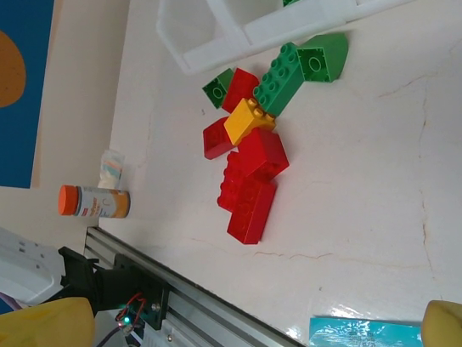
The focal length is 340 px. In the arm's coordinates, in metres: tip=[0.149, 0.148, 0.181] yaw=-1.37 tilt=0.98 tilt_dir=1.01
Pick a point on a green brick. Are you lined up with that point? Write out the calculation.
Green brick: at (323, 54)
Where the gripper would land if lowered vertically: (457, 276)
Gap right in the picture ≈ -0.076 m
Gap up in the picture ≈ 0.173 m
Picture right, in the arm's axes = (cos(yaw), sin(yaw)) = (cos(-1.37), sin(-1.37)) = (0.199, -0.980)
Picture up, in the arm's axes = (-sin(yaw), cos(yaw)) = (0.980, 0.199)
Move = gap right * picture right + gap up * picture up = -0.076 * (0.199, -0.980) + 0.173 * (0.980, 0.199) = (0.154, 0.109) m
Target = tip + move = (0.149, 0.148) + (0.154, 0.109) = (0.303, 0.257) m
Length of the move = sqrt(0.154^2 + 0.109^2) = 0.189 m
Lined up (within 0.02 m)? 0.189 >= 0.02, so no
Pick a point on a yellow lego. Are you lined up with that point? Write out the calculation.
Yellow lego: at (248, 116)
Where the gripper would land if lowered vertically: (457, 276)
Gap right in the picture ≈ -0.167 m
Gap up in the picture ≈ 0.144 m
Picture right, in the arm's axes = (cos(yaw), sin(yaw)) = (cos(-1.37), sin(-1.37)) = (0.199, -0.980)
Picture up, in the arm's axes = (-sin(yaw), cos(yaw)) = (0.980, 0.199)
Move = gap right * picture right + gap up * picture up = -0.167 * (0.199, -0.980) + 0.144 * (0.980, 0.199) = (0.108, 0.192) m
Target = tip + move = (0.149, 0.148) + (0.108, 0.192) = (0.257, 0.340) m
Length of the move = sqrt(0.108^2 + 0.192^2) = 0.220 m
Lined up (within 0.02 m)? 0.220 >= 0.02, so no
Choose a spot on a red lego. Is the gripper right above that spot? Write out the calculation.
Red lego: at (244, 82)
Where the gripper would land if lowered vertically: (457, 276)
Gap right in the picture ≈ -0.184 m
Gap up in the picture ≈ 0.190 m
Picture right, in the arm's axes = (cos(yaw), sin(yaw)) = (cos(-1.37), sin(-1.37)) = (0.199, -0.980)
Picture up, in the arm's axes = (-sin(yaw), cos(yaw)) = (0.980, 0.199)
Move = gap right * picture right + gap up * picture up = -0.184 * (0.199, -0.980) + 0.190 * (0.980, 0.199) = (0.150, 0.218) m
Target = tip + move = (0.149, 0.148) + (0.150, 0.218) = (0.299, 0.366) m
Length of the move = sqrt(0.150^2 + 0.218^2) = 0.265 m
Lined up (within 0.02 m)? 0.265 >= 0.02, so no
